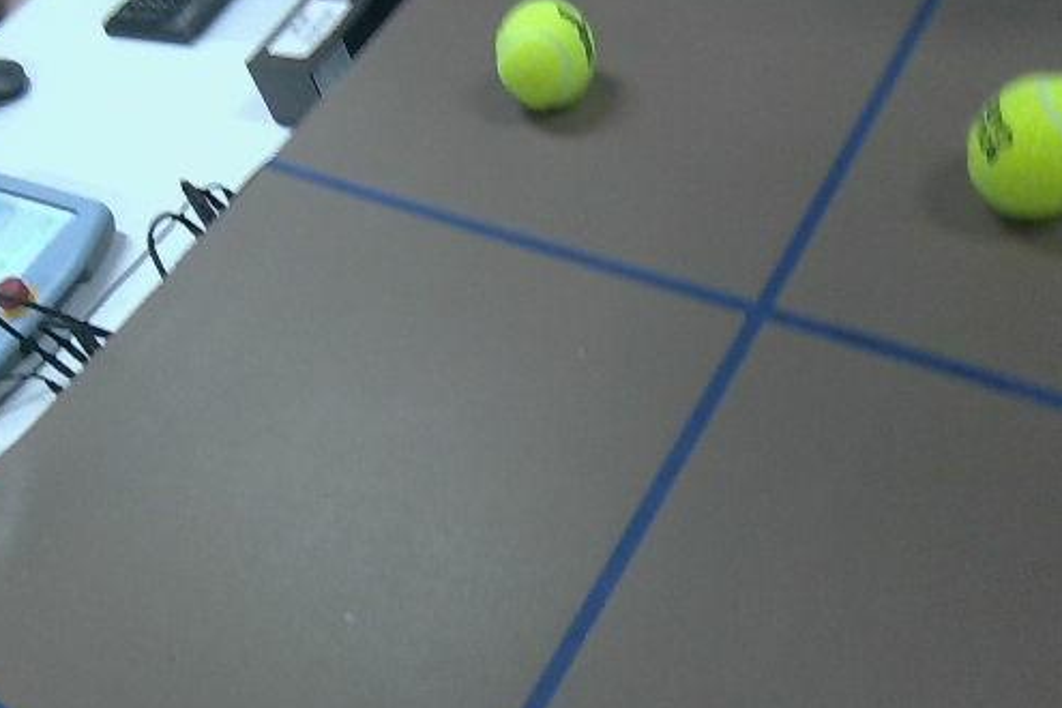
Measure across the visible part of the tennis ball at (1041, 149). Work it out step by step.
Physical size ~ 7.5 cm
Opposite edges: (1041, 74), (1041, 219)
Apparent size = 219 - 74 = 145 px
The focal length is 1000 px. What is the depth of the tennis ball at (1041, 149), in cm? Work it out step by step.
Distance from the camera = focal length * physical size / apparent size = 1000 * 7.5 / 145 = 51.7 cm
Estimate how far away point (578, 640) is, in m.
0.48
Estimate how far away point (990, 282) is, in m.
0.53
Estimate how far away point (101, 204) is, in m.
0.93
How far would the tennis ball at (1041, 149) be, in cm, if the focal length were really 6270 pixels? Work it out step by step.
Distance from the camera = focal length * physical size / apparent size = 6270 * 7.5 / 145 = 324.3 cm
